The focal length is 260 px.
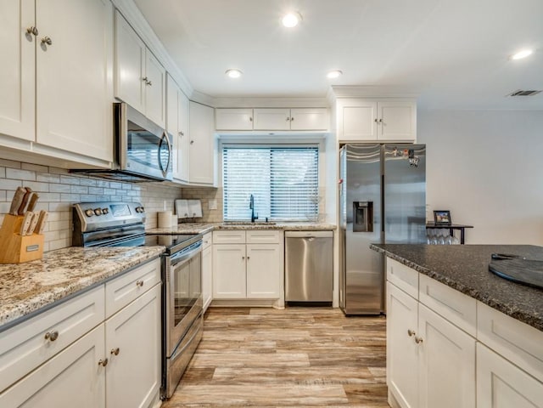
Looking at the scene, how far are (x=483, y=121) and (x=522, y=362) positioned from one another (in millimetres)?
3923

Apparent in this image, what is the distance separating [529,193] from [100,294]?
4.87 meters

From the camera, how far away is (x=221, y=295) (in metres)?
2.96

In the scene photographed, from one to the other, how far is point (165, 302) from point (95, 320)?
588mm

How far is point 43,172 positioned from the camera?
4.72 feet

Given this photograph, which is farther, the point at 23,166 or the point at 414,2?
the point at 414,2

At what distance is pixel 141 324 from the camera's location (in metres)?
1.32

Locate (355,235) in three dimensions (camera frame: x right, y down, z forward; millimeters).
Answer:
(892, 340, 2764)

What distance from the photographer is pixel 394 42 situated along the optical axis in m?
2.07

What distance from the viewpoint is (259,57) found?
7.49ft

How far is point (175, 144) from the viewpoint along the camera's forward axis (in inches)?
100

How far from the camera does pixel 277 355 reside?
6.70 feet

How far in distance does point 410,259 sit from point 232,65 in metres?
2.20

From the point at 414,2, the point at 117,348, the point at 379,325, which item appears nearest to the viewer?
the point at 117,348

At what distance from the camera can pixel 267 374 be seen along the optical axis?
1.82 meters

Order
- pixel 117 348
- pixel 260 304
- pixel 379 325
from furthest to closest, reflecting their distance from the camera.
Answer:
pixel 260 304
pixel 379 325
pixel 117 348

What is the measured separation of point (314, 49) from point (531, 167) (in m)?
3.54

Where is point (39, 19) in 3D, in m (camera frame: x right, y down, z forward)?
(-0.93, -0.74, 1.04)

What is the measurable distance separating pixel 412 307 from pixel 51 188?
6.68ft

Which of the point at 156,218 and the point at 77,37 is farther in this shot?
the point at 156,218

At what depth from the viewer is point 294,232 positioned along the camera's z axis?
2941mm

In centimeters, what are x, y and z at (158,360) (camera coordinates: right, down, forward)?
(-66, 91, 151)
